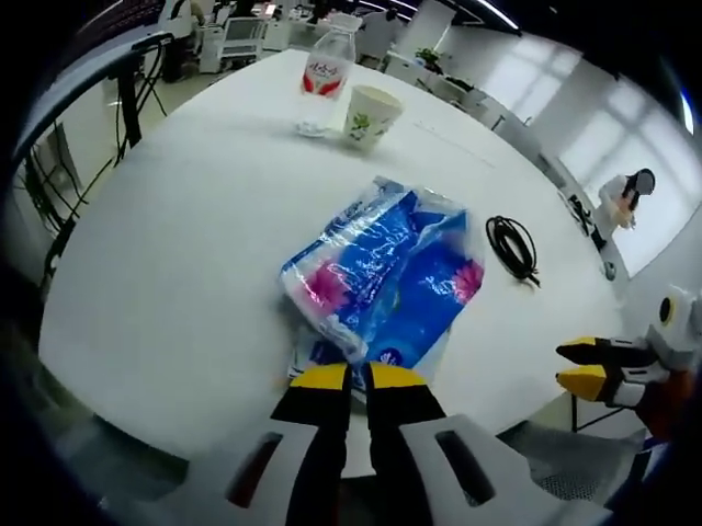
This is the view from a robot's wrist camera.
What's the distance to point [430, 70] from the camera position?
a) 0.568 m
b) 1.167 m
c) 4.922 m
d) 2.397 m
d)
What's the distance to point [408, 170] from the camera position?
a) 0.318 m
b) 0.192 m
a)
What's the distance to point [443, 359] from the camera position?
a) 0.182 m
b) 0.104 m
a)
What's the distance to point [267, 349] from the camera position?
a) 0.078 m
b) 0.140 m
b)
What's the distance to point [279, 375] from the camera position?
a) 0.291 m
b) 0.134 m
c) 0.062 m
b)
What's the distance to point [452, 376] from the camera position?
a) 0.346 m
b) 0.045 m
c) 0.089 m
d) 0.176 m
d)
